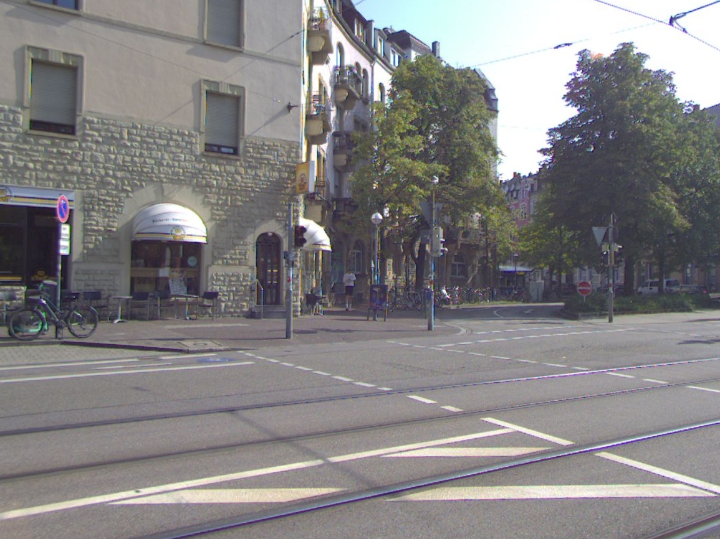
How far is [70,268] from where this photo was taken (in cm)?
1740

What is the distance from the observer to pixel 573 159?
3074 centimetres

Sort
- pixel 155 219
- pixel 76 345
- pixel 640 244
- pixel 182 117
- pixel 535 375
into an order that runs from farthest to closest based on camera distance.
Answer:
1. pixel 640 244
2. pixel 182 117
3. pixel 155 219
4. pixel 76 345
5. pixel 535 375

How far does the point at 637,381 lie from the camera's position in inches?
351

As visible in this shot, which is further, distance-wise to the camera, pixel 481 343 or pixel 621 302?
pixel 621 302

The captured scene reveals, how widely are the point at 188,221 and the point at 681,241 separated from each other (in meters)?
33.0

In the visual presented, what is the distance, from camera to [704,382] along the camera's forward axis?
8.66m

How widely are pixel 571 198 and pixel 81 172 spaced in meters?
24.2

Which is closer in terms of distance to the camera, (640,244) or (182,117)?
(182,117)

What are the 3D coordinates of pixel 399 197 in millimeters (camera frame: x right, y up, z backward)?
(1826, 3272, -28848)

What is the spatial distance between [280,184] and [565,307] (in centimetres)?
1479

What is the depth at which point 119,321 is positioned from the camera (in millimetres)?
16336

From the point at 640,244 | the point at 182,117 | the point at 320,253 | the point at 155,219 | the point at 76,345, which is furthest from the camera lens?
the point at 640,244

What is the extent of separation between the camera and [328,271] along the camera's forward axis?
107ft

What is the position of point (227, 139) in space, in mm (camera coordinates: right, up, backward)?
(-4425, 4149, -20264)

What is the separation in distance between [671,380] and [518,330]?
28.3 feet

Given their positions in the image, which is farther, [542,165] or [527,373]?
[542,165]

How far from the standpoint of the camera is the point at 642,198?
31130 mm

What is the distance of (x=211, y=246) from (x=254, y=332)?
5319 millimetres

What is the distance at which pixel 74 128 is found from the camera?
17.5 m

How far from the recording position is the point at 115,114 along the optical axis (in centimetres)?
1812

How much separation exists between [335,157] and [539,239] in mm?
25767

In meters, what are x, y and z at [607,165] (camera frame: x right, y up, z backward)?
(12.87, 5.21, -31.99)
